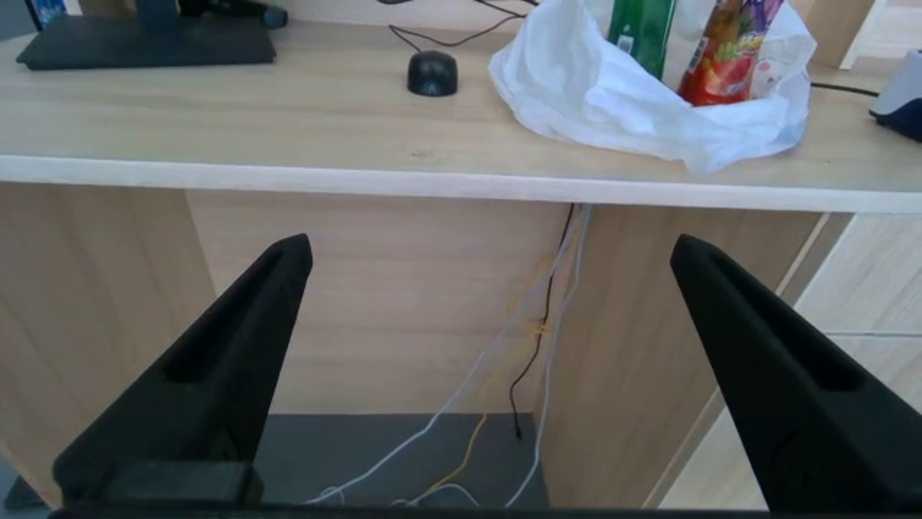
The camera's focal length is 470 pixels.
**Question:** I'd like to know the width of the black mouse at pixel [434, 65].
**Answer:** Approximately 48 mm.

**Question:** For this photo, is the bag at pixel [568, 87] or the black mouse at pixel [434, 65] closer to the camera?
**Answer:** The bag.

**Question:** How far is the bag at pixel [568, 87] to the black mouse at pixel [434, 65]?
**Answer:** Approximately 159 mm.

